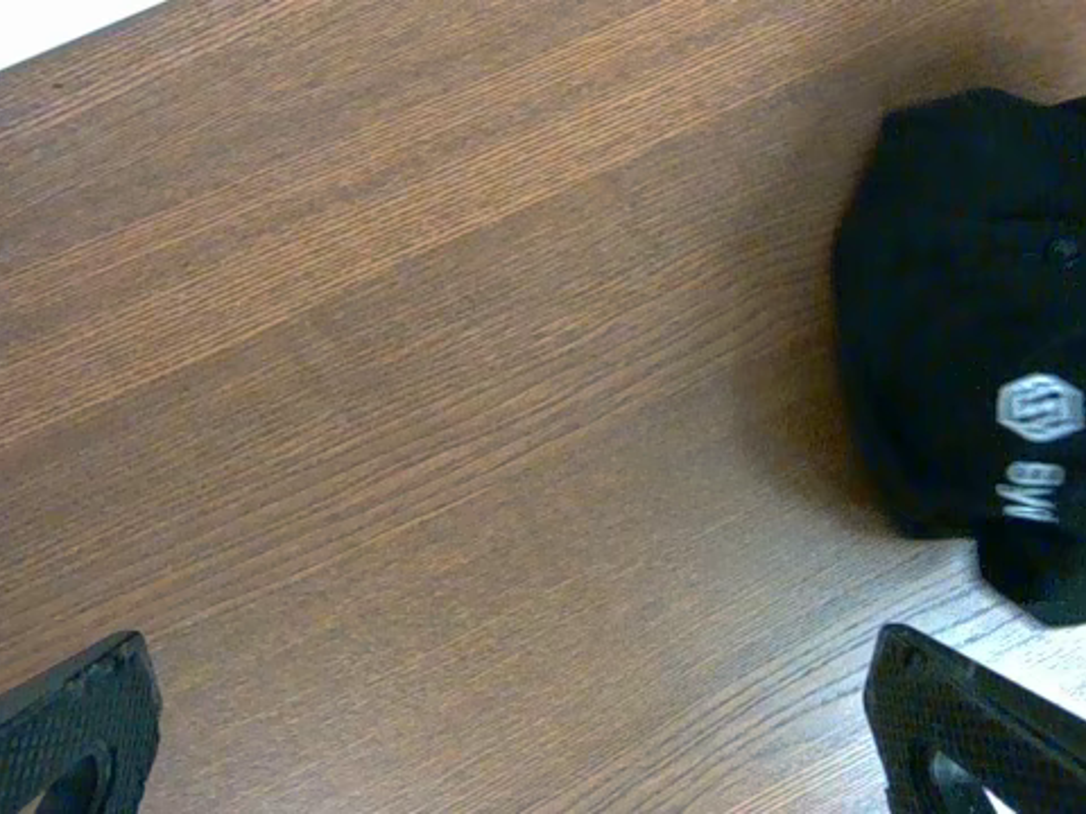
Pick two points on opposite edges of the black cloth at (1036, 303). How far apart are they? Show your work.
Real size ≈ 20.3 cm
Endpoints: (1036, 105), (1036, 616)
Apparent size = 616 - 105 = 511 px
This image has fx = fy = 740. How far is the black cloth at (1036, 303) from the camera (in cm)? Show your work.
Depth = focal length * real size / apparent size = 740 * 20.3 / 511 = 29.4 cm
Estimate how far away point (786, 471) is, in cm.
33.5
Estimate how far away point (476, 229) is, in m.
0.327
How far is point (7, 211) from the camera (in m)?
0.311
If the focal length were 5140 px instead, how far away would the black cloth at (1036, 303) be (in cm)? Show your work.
Depth = focal length * real size / apparent size = 5140 * 20.3 / 511 = 204.2 cm
